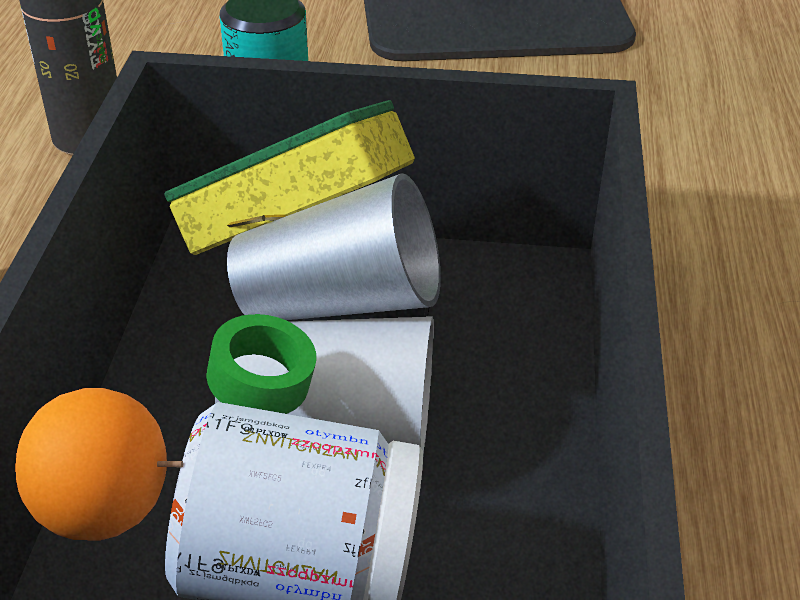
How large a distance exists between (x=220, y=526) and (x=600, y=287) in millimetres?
295

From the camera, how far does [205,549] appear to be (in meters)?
0.44

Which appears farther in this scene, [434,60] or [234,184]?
[434,60]

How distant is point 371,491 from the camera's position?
1.472ft

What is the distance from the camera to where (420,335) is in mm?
556

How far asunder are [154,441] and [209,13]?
607mm

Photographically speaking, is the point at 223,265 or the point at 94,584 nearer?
the point at 94,584

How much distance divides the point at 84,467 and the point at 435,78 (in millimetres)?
334

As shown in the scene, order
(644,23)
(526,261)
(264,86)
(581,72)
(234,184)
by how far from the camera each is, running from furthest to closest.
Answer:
(644,23)
(581,72)
(526,261)
(264,86)
(234,184)

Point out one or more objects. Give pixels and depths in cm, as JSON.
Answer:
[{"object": "cup", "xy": [340, 257], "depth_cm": 54.3}]

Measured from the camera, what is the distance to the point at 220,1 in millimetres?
990

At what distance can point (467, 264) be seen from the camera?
2.358ft

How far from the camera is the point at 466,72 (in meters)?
0.67

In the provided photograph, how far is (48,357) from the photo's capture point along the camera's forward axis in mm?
556

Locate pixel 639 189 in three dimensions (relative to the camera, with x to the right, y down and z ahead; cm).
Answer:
(12.2, -5.6, 58.1)

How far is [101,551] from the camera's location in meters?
0.55

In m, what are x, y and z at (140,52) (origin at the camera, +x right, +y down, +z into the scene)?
(-0.156, -0.149, 0.683)

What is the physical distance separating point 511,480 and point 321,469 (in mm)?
165
